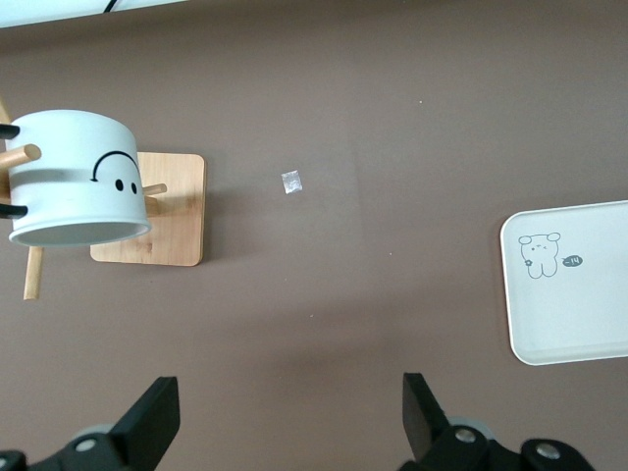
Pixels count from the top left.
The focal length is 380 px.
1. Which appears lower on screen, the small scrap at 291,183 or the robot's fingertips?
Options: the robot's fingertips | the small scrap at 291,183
the robot's fingertips
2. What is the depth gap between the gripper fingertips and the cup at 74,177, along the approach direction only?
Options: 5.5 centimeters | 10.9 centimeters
10.9 centimeters
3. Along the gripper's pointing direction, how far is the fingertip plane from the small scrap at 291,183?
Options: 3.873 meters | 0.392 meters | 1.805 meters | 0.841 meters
0.392 meters
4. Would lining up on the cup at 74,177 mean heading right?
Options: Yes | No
No
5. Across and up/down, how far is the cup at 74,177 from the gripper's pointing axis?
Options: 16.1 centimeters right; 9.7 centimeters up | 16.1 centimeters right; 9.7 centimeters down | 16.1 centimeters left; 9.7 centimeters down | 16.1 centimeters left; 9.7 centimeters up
16.1 centimeters left; 9.7 centimeters up
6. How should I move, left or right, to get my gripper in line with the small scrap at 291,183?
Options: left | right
left
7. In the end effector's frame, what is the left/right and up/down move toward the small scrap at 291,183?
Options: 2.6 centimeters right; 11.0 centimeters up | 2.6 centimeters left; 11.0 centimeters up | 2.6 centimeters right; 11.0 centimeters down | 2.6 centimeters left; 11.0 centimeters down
2.6 centimeters left; 11.0 centimeters up
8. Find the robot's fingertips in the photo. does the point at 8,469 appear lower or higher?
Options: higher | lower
lower
